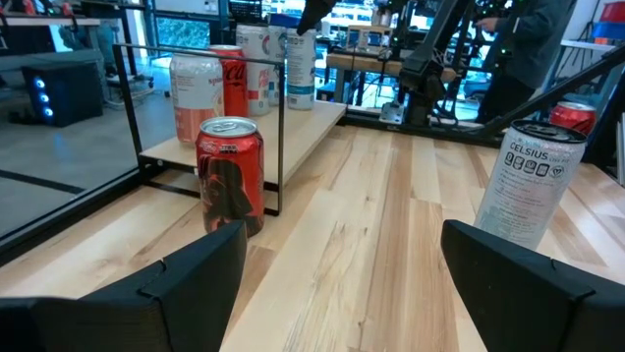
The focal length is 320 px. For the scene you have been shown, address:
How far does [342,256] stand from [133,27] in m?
4.211

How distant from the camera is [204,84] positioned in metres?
0.395

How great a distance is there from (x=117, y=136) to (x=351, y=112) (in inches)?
103.40

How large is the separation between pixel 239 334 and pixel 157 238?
15.2 cm

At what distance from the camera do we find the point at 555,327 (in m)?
0.062

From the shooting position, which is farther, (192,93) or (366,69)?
(366,69)

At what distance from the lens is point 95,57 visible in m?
3.179

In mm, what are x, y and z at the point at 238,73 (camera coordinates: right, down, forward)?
(-114, -158, 491)

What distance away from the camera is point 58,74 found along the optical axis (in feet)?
8.859

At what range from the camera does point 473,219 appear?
41.2 cm

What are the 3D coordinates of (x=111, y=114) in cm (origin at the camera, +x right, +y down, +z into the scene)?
(-203.9, -62.4, 322.3)

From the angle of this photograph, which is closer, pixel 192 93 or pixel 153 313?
pixel 153 313

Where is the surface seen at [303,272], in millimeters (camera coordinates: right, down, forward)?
(-9, 92, 303)

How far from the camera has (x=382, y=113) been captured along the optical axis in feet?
2.463

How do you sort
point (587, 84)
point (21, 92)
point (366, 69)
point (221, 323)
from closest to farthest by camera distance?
point (221, 323), point (587, 84), point (366, 69), point (21, 92)

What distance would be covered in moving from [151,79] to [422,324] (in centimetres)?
401.1

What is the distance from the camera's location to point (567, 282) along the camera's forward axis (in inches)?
2.45

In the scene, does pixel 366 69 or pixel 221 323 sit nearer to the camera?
pixel 221 323

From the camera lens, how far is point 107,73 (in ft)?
11.394

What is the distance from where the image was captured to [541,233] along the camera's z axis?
11.16 inches

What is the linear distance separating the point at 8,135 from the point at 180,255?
347.8 centimetres

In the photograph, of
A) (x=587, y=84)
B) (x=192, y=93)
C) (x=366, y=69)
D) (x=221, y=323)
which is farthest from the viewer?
(x=366, y=69)

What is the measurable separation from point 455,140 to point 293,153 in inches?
16.67
